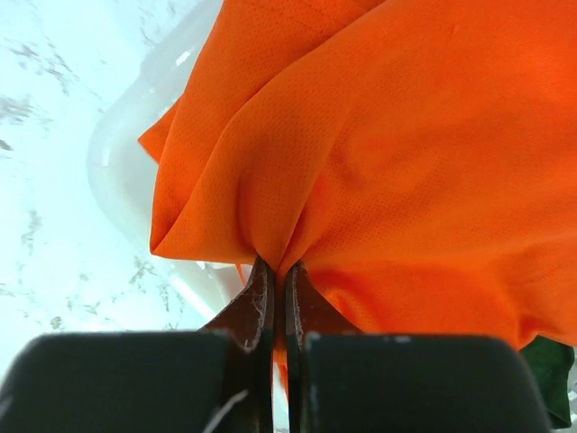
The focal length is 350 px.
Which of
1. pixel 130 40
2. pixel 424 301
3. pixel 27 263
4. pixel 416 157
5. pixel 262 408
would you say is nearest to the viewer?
pixel 262 408

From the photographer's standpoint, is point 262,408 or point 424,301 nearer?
point 262,408

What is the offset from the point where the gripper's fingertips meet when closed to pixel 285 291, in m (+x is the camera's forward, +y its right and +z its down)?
(-0.044, 0.001, 0.001)

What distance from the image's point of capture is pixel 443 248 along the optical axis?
0.548ft

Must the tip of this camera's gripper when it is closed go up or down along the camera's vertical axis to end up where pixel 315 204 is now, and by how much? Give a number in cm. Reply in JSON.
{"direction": "up", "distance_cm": 2.6}

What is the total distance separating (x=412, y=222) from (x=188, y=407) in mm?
144

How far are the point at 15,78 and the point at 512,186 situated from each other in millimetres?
340

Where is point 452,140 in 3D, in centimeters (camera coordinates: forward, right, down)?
(16.0, 7.6, -3.5)

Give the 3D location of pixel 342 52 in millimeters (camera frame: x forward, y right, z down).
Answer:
(131, 21, -62)

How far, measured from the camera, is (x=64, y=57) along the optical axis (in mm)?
261

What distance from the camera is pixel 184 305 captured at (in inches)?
11.62

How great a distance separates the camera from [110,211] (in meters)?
0.28

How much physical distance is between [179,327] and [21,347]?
0.14 m

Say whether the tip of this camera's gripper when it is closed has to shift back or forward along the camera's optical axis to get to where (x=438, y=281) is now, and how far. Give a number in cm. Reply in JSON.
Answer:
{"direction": "forward", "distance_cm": 3.2}

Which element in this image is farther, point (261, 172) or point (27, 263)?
point (27, 263)

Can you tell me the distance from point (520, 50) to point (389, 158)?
0.07 meters

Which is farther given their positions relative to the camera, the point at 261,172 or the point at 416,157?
the point at 416,157

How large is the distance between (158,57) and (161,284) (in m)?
0.18

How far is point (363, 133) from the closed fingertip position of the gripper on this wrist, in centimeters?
6.6

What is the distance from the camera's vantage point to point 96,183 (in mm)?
278

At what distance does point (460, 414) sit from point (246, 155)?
112 mm

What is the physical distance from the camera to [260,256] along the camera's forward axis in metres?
0.14

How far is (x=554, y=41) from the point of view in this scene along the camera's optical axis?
0.15 meters

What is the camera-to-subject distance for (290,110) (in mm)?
126

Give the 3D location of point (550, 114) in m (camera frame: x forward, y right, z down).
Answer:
(0.161, 0.122, -0.048)

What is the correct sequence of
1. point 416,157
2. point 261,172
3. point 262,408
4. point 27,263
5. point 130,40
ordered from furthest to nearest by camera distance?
point 27,263, point 130,40, point 416,157, point 261,172, point 262,408

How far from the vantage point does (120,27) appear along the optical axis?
257 mm
